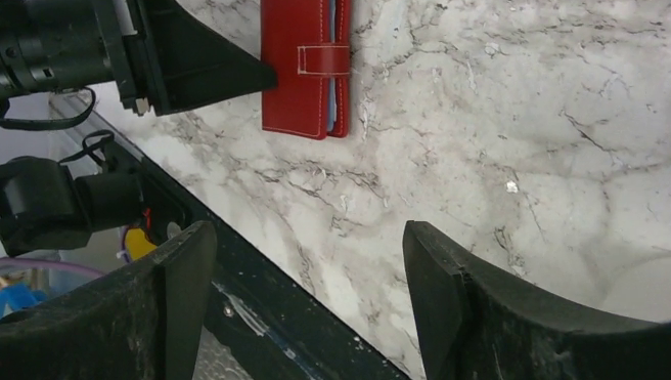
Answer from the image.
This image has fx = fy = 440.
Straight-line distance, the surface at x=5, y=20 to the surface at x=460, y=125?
about 25.8 cm
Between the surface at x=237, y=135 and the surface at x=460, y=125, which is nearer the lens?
the surface at x=460, y=125
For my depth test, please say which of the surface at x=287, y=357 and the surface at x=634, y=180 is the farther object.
the surface at x=287, y=357
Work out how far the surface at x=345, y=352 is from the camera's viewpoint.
about 34.2 cm
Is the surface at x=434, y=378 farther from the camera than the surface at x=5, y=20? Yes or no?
no
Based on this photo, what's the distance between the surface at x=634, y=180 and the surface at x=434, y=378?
about 14.8 cm
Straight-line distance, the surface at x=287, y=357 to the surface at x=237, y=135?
about 19.5 cm
